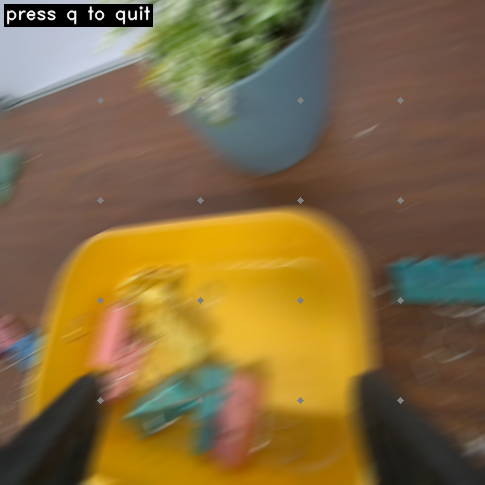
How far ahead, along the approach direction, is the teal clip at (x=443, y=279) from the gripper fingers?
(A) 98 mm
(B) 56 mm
A
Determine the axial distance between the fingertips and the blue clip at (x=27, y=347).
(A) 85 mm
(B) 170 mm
B
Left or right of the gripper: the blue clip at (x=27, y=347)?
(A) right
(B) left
B
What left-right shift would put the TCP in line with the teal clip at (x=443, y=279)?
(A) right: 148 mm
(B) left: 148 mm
A
